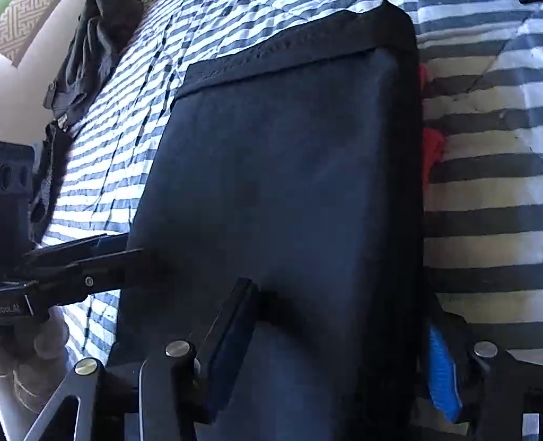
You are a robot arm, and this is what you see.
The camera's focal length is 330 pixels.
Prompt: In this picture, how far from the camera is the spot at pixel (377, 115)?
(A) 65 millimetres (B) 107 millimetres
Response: B

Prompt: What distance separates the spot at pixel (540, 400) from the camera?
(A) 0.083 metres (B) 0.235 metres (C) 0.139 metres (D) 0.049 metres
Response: D

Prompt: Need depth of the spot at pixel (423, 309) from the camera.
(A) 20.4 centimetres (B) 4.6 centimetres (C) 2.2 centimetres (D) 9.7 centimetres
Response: D

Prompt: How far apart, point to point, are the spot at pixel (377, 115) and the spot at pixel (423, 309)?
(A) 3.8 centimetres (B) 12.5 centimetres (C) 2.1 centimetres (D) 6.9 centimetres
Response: D

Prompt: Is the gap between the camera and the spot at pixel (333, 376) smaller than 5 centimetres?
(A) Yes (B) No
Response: B

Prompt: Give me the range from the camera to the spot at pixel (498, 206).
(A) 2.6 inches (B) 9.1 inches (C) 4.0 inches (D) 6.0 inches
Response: C

